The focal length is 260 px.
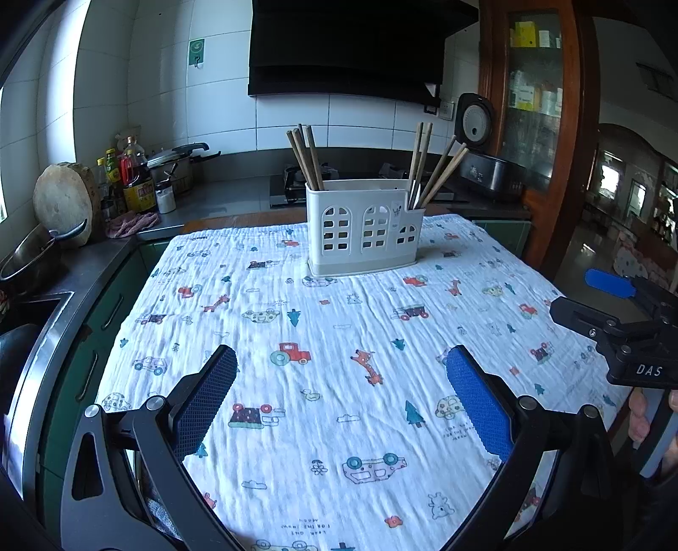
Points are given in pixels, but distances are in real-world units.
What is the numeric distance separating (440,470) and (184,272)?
19.14 inches

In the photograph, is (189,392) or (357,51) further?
(357,51)

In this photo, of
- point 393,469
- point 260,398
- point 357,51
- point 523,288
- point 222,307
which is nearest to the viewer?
point 393,469

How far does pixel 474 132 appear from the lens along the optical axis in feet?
3.494

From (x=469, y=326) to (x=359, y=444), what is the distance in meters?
0.224

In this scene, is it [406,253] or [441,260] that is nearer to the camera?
[406,253]

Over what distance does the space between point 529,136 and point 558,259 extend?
645mm

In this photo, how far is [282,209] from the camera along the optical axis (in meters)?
0.739

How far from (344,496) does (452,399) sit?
14.9 centimetres

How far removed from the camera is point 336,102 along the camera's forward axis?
101.0 centimetres

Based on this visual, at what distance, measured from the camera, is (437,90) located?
0.997 m

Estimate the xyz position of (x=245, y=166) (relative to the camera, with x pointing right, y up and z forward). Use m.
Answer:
(-0.432, 0.483, 1.049)

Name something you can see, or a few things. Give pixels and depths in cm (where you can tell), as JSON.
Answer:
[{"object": "patterned cloth", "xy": [339, 340], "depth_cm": 31.1}, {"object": "wooden cabinet", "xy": [537, 128], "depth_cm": 85.8}, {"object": "round board", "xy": [64, 203]}, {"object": "white utensil holder", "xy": [364, 227], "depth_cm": 39.2}, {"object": "pan", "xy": [29, 258]}]

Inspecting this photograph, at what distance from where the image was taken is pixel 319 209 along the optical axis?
36.3cm

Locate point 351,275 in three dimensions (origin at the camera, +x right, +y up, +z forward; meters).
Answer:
(0.015, -0.003, 0.431)

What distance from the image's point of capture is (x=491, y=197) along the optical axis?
983mm

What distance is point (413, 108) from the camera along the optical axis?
1.091m

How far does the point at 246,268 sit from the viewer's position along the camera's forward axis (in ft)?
1.441
